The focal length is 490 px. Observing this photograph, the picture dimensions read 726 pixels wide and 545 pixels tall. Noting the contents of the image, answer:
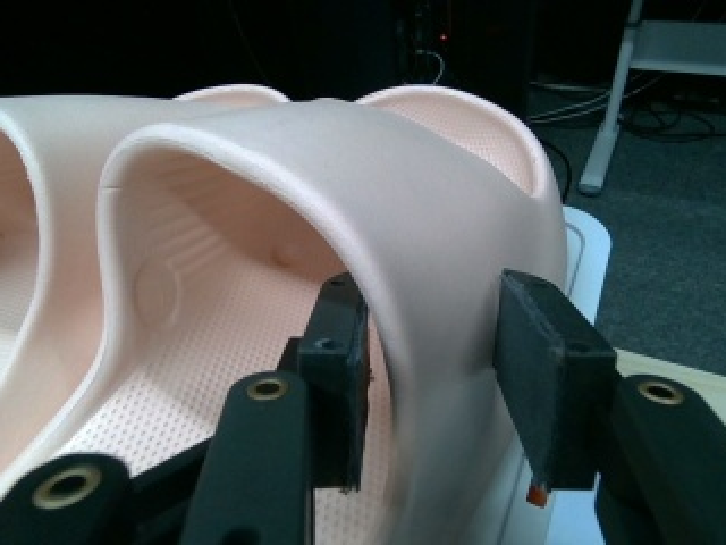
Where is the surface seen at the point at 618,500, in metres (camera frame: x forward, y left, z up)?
(0.064, -0.034, -0.031)

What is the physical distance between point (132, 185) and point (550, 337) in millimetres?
81

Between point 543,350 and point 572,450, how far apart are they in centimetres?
1.5

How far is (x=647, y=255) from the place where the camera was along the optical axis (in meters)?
1.300

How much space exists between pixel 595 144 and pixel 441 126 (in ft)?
5.567

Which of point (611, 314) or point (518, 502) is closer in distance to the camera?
point (518, 502)

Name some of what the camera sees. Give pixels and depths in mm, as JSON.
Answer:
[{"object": "strap", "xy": [404, 228], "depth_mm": 85}]

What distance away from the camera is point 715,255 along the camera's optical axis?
1.265 metres

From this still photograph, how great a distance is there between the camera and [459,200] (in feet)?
0.332

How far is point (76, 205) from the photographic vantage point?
13.2 centimetres

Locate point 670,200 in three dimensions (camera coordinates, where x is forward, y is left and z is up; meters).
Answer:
(1.441, -0.930, 0.216)

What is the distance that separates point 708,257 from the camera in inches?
49.76

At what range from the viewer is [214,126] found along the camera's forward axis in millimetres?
88

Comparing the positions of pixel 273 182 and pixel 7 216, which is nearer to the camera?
pixel 273 182

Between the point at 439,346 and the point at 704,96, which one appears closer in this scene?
the point at 439,346

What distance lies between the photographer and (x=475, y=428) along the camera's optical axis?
9.4 cm

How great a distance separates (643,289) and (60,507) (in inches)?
54.87

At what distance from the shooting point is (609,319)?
1181 millimetres
